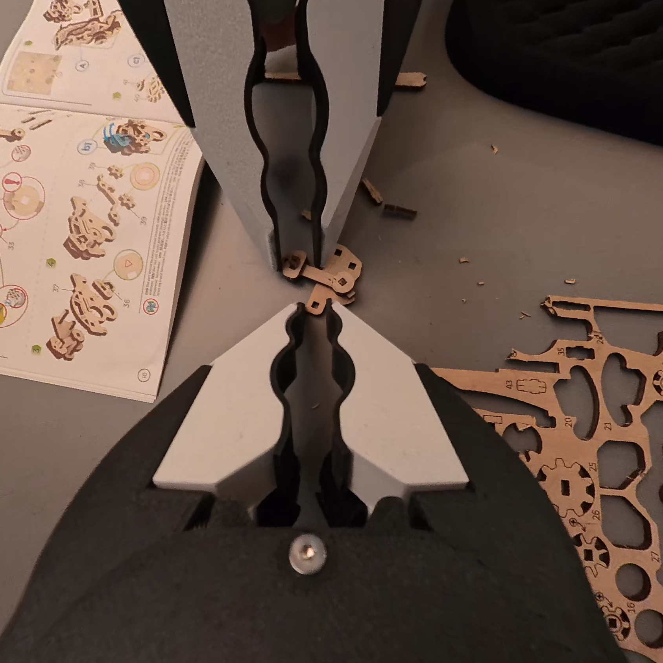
the laser-cut plywood sheet located at [593, 466] depth (from camera): 13.8 centimetres
depth to the open instruction booklet located at [62, 241]: 15.2 centimetres
sensor-to-narrow wooden link bar located at [318, 275] distance: 15.3 centimetres
